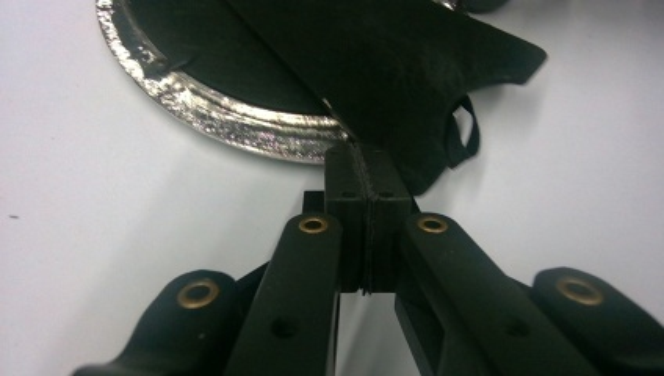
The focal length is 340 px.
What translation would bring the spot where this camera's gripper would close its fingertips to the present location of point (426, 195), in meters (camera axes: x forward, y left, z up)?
(-0.010, -0.018, 0.004)

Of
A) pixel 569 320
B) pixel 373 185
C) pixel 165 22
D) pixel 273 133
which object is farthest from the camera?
pixel 165 22

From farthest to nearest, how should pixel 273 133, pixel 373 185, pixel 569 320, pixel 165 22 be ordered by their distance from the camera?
pixel 165 22
pixel 273 133
pixel 373 185
pixel 569 320

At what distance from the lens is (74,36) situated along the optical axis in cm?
14.4

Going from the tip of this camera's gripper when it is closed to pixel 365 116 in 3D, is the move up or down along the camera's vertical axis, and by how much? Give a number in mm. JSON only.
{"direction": "up", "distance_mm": 28}

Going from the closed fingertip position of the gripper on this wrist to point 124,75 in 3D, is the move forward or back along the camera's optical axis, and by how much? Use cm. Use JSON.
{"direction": "forward", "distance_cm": 2.2}

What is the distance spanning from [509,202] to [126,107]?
142 millimetres

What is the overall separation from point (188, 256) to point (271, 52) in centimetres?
7.3

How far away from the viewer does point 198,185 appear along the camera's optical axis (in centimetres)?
11.5

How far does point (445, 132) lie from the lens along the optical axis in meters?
0.100

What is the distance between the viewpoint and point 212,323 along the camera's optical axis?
53 mm

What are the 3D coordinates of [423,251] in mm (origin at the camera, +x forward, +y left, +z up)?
(66, -18, -12)

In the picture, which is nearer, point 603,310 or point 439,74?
point 603,310

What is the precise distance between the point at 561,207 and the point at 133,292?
0.445ft

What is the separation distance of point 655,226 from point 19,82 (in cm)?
23.4

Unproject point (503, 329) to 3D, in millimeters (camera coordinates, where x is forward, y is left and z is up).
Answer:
(48, -25, -20)

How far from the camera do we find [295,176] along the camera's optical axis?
0.347 feet

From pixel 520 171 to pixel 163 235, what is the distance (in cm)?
12.0

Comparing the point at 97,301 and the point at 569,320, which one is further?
the point at 97,301

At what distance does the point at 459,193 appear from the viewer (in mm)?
111

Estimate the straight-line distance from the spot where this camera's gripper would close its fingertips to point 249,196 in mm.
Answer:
38

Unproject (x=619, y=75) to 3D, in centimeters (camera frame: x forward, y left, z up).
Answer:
(12.8, -11.0, 4.3)

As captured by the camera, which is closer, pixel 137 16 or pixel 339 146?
pixel 339 146

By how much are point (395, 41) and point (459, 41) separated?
0.020 metres

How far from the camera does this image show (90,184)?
11.6cm

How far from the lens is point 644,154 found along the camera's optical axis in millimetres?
115

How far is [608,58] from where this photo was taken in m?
0.132
